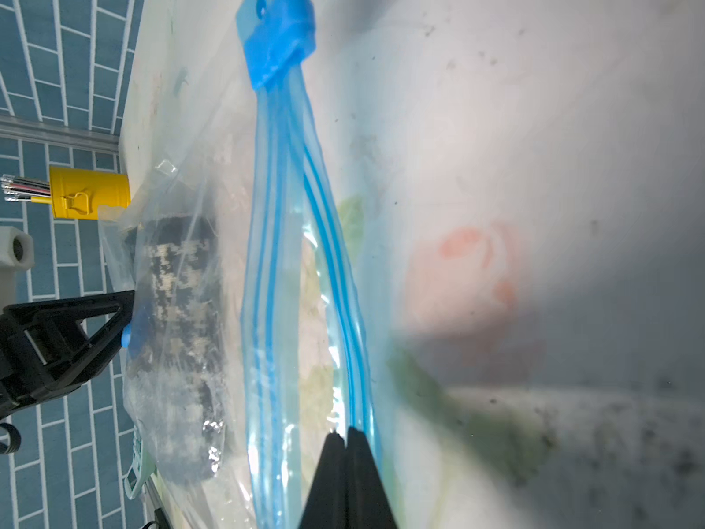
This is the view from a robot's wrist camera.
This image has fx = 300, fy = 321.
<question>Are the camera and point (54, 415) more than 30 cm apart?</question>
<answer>Yes.</answer>
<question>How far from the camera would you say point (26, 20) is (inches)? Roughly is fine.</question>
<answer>16 in.</answer>
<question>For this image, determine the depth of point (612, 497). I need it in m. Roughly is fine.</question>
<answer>0.07 m.</answer>
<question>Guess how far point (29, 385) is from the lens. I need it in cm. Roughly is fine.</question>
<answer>19 cm.</answer>
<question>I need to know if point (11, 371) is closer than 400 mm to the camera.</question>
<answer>Yes.</answer>
